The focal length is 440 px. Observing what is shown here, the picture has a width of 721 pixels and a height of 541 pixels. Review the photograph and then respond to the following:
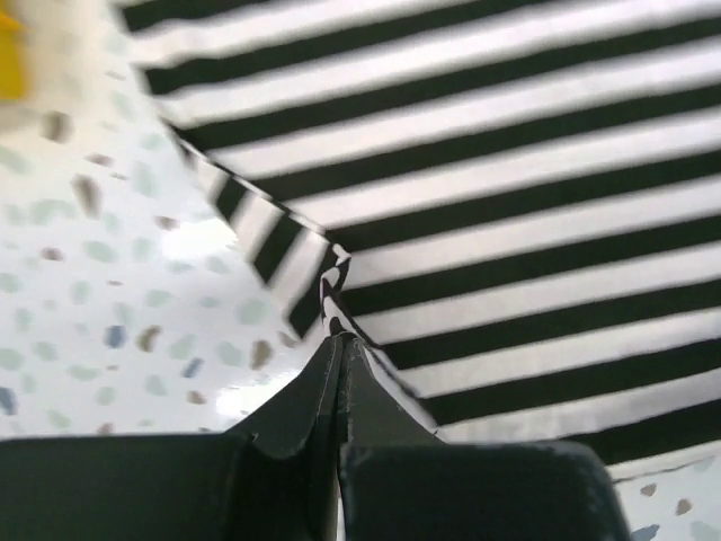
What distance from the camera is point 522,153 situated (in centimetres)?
25.8

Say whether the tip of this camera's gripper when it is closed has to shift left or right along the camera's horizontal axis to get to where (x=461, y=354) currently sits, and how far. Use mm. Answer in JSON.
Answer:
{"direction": "right", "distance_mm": 66}

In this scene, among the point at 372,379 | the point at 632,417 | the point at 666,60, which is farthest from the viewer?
the point at 632,417

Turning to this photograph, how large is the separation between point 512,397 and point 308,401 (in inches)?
8.45

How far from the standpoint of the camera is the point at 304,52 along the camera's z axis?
0.843ft

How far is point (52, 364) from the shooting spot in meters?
0.283

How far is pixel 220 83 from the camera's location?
0.261 m

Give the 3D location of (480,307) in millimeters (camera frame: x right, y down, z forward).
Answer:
(68, 20, 267)

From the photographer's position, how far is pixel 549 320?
0.266 metres

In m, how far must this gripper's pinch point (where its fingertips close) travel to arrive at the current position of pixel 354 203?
0.134

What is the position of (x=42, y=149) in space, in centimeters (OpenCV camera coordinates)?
(-20.2, -7.8, 27.0)

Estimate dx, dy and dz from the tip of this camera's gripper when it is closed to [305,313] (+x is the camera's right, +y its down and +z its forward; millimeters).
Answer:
(-30, 0, 122)

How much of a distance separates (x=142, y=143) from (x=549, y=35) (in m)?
0.250

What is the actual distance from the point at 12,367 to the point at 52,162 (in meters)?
0.137

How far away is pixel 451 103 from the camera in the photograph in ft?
0.841

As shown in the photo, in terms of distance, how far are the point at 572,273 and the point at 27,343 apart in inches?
13.72

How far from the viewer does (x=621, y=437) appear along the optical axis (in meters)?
0.271

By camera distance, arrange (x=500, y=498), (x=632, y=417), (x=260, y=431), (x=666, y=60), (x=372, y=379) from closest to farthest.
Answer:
(x=500, y=498)
(x=260, y=431)
(x=372, y=379)
(x=666, y=60)
(x=632, y=417)

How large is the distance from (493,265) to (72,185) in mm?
265

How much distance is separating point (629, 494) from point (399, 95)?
287 millimetres

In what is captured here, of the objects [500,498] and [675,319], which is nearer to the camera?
[500,498]

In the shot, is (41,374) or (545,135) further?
(41,374)

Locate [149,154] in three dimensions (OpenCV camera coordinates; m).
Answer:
(-0.134, -0.073, 0.267)

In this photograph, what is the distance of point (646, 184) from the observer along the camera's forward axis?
0.256 m

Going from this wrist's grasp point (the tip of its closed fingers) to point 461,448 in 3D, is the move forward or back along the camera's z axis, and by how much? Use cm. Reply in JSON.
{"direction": "back", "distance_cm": 11.4}

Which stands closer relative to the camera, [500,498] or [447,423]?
[500,498]

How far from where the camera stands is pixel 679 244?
25.8 centimetres
